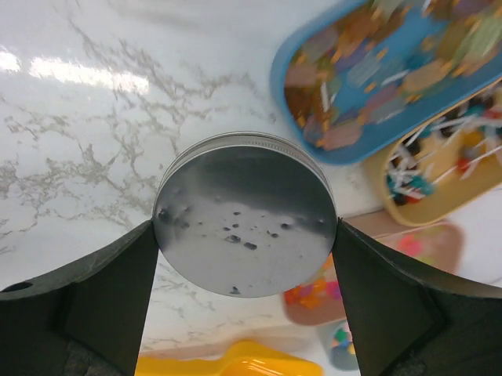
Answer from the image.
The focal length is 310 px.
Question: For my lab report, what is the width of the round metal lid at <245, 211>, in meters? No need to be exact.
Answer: That'd be about 0.08m.

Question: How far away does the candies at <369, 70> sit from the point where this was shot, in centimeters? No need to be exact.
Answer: Its depth is about 24cm.

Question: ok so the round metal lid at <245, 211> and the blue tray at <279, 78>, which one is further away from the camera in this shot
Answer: The blue tray is more distant.

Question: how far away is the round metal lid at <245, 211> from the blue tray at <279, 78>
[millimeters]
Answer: roughly 110mm

